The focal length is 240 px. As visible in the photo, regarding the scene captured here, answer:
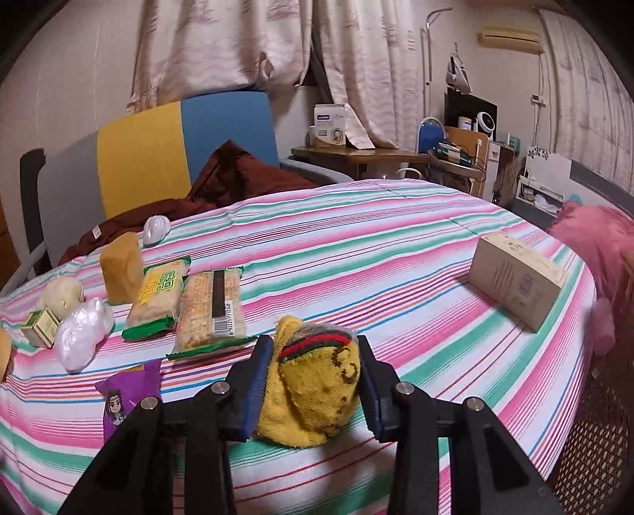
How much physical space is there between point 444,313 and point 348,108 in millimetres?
1219

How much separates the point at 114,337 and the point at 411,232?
1.209ft

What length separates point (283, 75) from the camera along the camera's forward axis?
794 mm

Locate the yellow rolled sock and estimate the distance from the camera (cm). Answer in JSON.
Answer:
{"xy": [313, 391], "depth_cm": 9.4}

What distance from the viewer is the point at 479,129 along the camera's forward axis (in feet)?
4.847

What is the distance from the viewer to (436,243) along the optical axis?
28.4 cm

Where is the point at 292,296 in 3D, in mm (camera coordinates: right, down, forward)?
(-16, 17, 209)

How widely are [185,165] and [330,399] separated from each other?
0.953 m

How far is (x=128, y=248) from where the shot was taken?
0.641 ft

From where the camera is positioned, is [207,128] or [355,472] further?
[207,128]

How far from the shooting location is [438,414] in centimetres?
6.7

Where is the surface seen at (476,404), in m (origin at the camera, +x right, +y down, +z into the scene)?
(0.058, 0.045, 0.062)

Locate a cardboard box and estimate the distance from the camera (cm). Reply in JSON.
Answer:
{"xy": [518, 285], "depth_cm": 15.6}

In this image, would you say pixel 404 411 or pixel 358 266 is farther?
pixel 358 266

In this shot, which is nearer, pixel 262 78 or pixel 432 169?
pixel 262 78

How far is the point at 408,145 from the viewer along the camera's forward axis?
1392 millimetres

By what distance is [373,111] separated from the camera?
1.094 m

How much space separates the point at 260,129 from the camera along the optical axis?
85.0cm

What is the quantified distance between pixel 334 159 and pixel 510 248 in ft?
2.881
